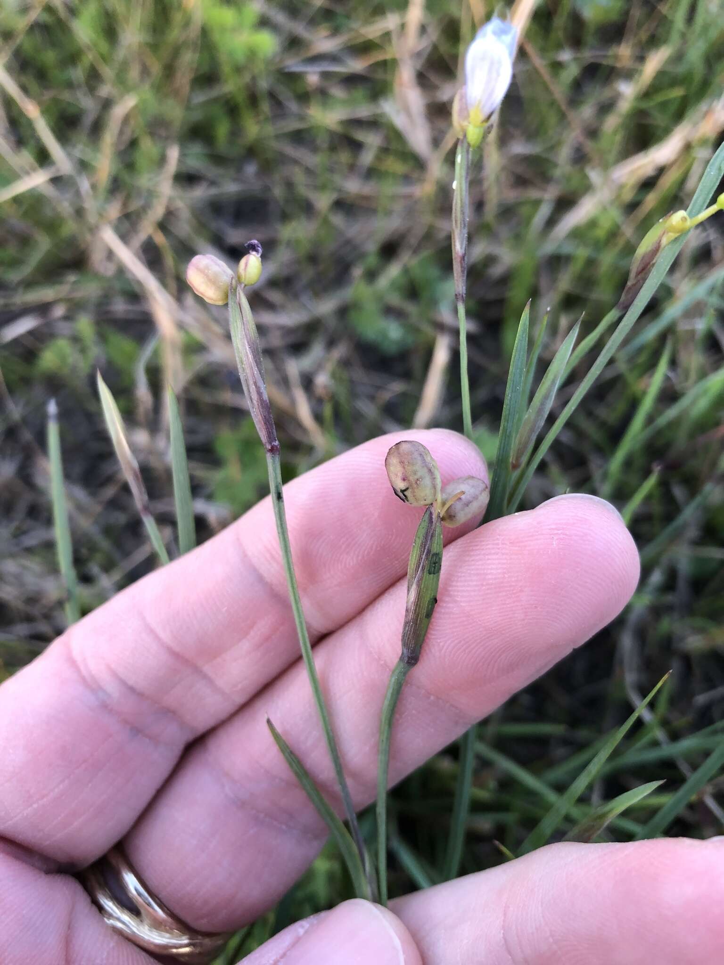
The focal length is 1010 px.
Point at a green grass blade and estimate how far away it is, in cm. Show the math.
Location: (61, 514)
Opposite edges: (51, 398), (72, 622)
Apparent span = sqrt((72 - 51)^2 + (622 - 398)^2) = 225 px
Actual span ≈ 3.3 cm
Depth = focal length * actual span / apparent span = 1010 * 3.3 / 225 = 14.8 cm
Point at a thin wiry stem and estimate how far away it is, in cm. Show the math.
Location: (305, 644)
Opposite edges: (267, 451), (367, 875)
Apparent span = sqrt((367 - 267)^2 + (875 - 451)^2) = 436 px
Actual span ≈ 5.2 cm
Depth = focal length * actual span / apparent span = 1010 * 5.2 / 436 = 12.0 cm
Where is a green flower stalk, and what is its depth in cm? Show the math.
Location: (419, 583)
Opposite edges: (380, 899), (431, 455)
Apparent span = sqrt((431 - 380)^2 + (899 - 455)^2) = 447 px
Actual span ≈ 5.0 cm
Depth = focal length * actual span / apparent span = 1010 * 5.0 / 447 = 11.3 cm
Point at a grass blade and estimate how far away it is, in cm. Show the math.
Location: (496, 510)
Opposite edges: (453, 876), (525, 307)
Apparent span = sqrt((525 - 453)^2 + (876 - 307)^2) = 574 px
Actual span ≈ 7.2 cm
Depth = focal length * actual span / apparent span = 1010 * 7.2 / 574 = 12.7 cm
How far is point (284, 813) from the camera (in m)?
0.152
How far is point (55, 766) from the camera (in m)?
0.146
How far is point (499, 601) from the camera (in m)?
0.126
